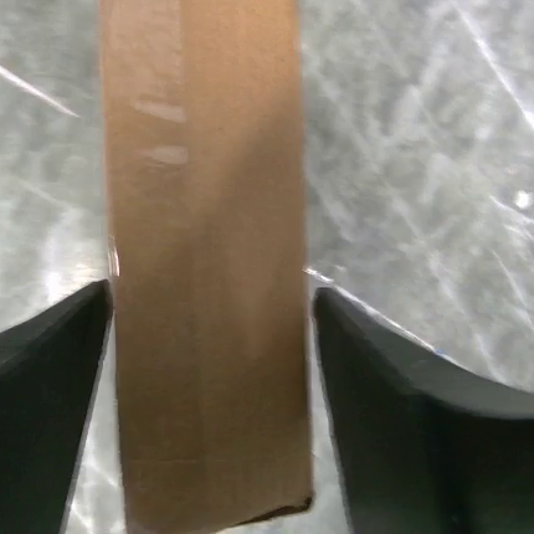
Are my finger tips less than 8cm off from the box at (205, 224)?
yes

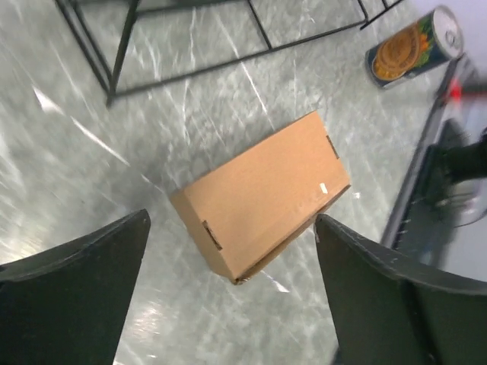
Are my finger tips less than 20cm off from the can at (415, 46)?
no

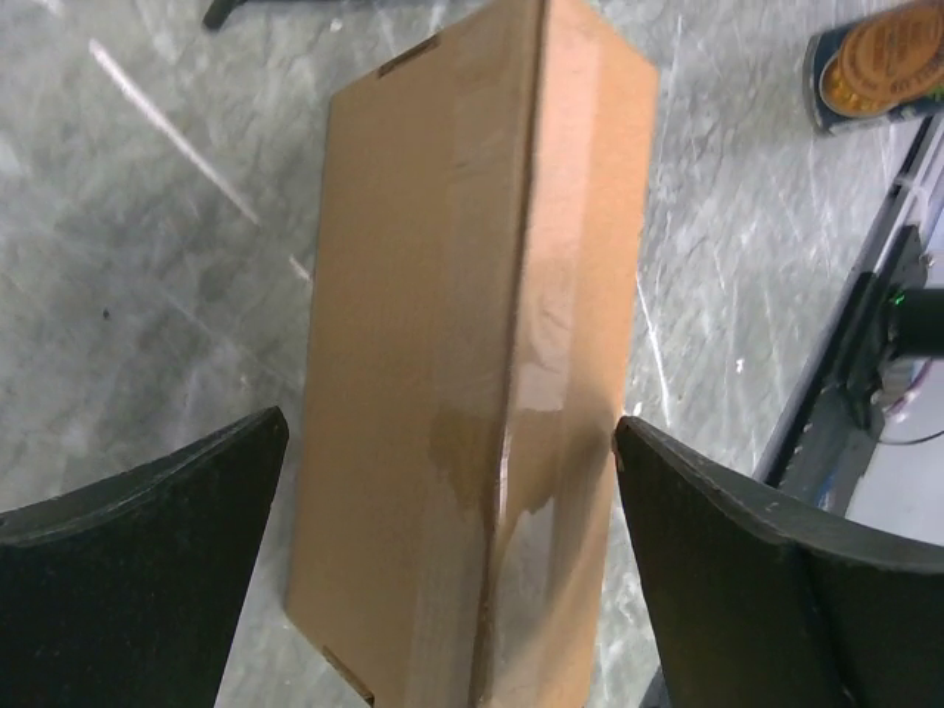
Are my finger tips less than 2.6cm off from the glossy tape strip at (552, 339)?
no

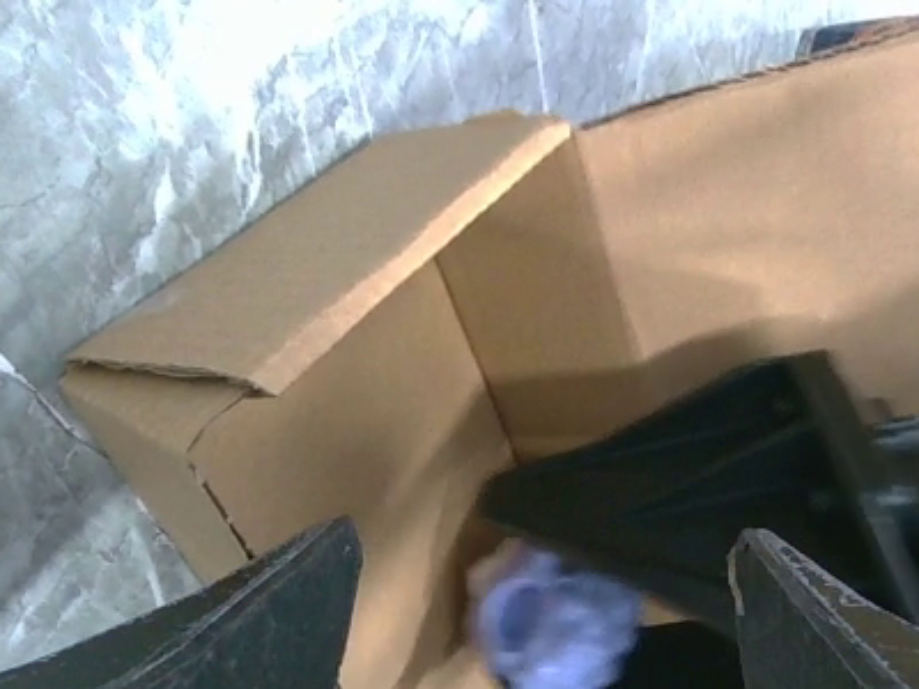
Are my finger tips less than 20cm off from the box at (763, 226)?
yes

